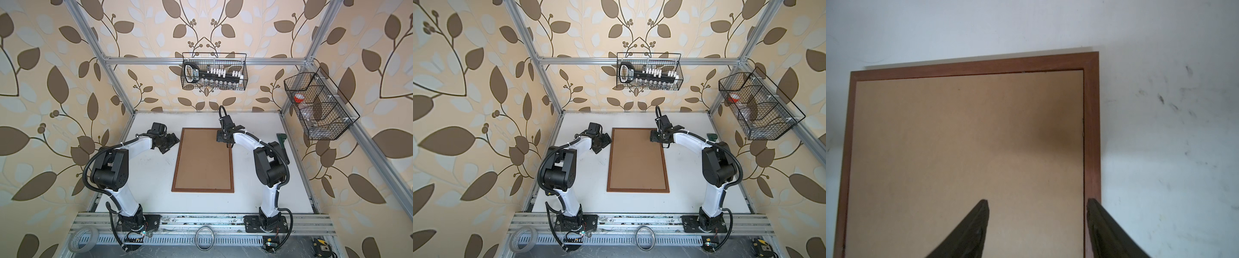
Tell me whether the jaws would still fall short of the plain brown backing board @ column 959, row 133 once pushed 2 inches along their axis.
Yes.
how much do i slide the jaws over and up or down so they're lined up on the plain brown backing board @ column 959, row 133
3.6 inches left, then 0.0 inches up.
